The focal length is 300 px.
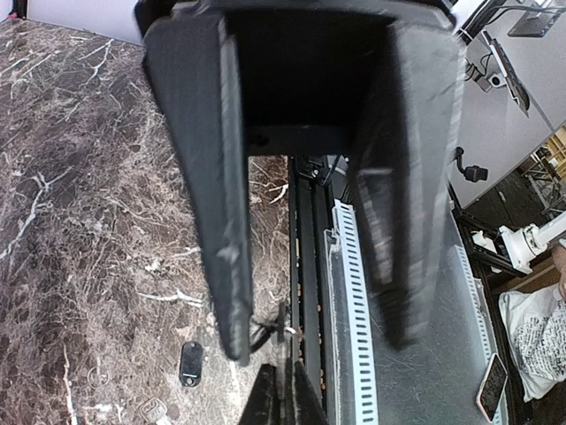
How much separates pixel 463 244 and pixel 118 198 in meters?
0.751

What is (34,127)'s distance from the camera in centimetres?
32.0

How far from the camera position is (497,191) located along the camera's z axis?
3567 millimetres

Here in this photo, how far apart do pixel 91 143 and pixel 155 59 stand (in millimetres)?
379

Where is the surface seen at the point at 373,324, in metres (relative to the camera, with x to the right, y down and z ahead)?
(0.140, 0.158, 0.402)

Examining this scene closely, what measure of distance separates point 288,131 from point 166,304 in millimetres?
256

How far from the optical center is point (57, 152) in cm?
32.2

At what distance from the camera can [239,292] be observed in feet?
0.189

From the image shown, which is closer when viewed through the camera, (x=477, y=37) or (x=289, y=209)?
(x=289, y=209)

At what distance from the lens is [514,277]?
784mm

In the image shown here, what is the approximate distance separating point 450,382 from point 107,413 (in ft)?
1.643

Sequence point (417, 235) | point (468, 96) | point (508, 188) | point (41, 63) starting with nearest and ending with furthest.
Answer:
point (417, 235) → point (41, 63) → point (468, 96) → point (508, 188)

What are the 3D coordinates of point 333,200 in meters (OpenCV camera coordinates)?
(0.100, -0.023, 0.516)

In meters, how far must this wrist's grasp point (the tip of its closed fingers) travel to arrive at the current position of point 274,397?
0.021

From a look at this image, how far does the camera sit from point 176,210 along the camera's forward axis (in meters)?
0.366

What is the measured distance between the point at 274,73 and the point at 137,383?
0.936 ft

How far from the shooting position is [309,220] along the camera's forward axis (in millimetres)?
460

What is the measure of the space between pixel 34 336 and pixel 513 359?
904mm

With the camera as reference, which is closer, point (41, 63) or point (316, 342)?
point (316, 342)

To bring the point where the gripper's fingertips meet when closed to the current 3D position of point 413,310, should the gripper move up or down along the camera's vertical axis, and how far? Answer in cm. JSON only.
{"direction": "up", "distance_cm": 3.3}

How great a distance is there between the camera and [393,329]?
67 mm

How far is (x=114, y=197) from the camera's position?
13.09 inches

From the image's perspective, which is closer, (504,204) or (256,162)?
(256,162)

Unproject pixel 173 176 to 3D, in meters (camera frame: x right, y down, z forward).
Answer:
(-0.137, -0.050, 0.391)

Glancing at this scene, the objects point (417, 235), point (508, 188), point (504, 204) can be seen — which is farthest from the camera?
point (508, 188)

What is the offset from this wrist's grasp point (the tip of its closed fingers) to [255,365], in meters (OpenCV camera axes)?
(-0.025, 0.109, 0.209)

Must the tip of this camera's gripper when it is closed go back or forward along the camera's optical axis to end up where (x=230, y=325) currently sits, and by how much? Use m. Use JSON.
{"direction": "back", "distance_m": 0.035}
